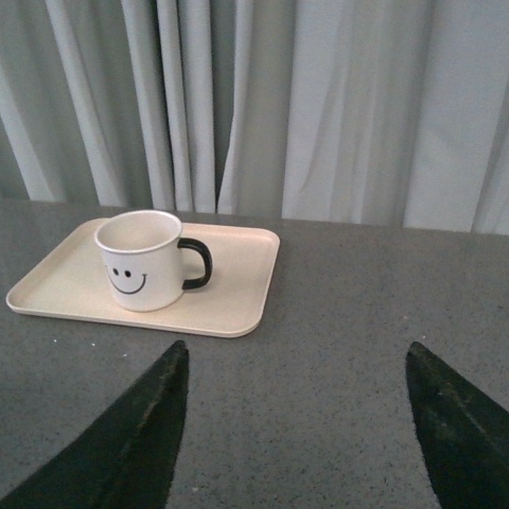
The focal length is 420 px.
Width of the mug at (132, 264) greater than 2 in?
yes

